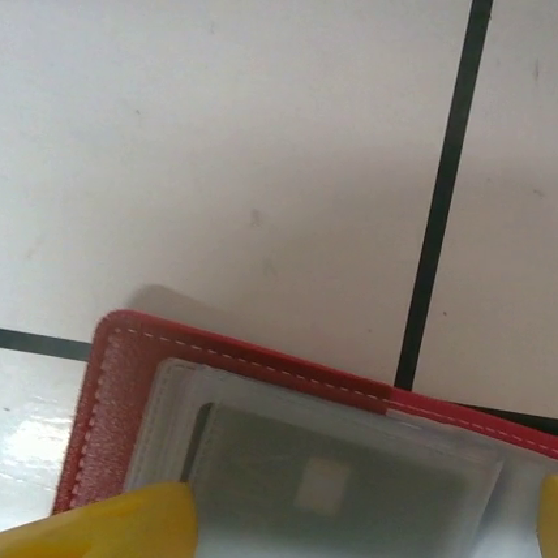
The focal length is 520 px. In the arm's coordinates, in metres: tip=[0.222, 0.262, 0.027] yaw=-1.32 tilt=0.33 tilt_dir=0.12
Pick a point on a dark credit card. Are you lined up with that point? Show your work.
Dark credit card: at (329, 476)
Going straight down, the gripper lands at: (363, 488)
Error right in the image ≈ -0.007 m
Error up in the image ≈ 0.003 m
Image right, in the arm's axes = (cos(yaw), sin(yaw)) = (cos(-1.32), sin(-1.32)) = (0.248, -0.969)
Image up, in the arm's axes = (-sin(yaw), cos(yaw)) = (0.969, 0.248)
Move = error right × image right + error up × image up = -0.007 × (0.248, -0.969) + 0.003 × (0.969, 0.248) = (0.001, 0.008) m
Target = tip + move = (0.222, 0.262) + (0.001, 0.008) = (0.223, 0.270) m
Length of the move = √(0.001² + 0.008²) = 0.008 m
Lined up (within 0.02 m)? 0.008 < 0.02, so yes
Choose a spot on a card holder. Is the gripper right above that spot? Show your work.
Card holder: at (264, 365)
Going straight down, the gripper lands at: (363, 488)
Error right in the image ≈ -0.019 m
Error up in the image ≈ 0.024 m
Image right, in the arm's axes = (cos(yaw), sin(yaw)) = (cos(-1.32), sin(-1.32)) = (0.248, -0.969)
Image up, in the arm's axes = (-sin(yaw), cos(yaw)) = (0.969, 0.248)
Move = error right × image right + error up × image up = -0.019 × (0.248, -0.969) + 0.024 × (0.969, 0.248) = (0.019, 0.024) m
Target = tip + move = (0.222, 0.262) + (0.019, 0.024) = (0.241, 0.286) m
Length of the move = √(0.019² + 0.024²) = 0.031 m
Lined up (within 0.02 m)? 0.031 ≥ 0.02, so no
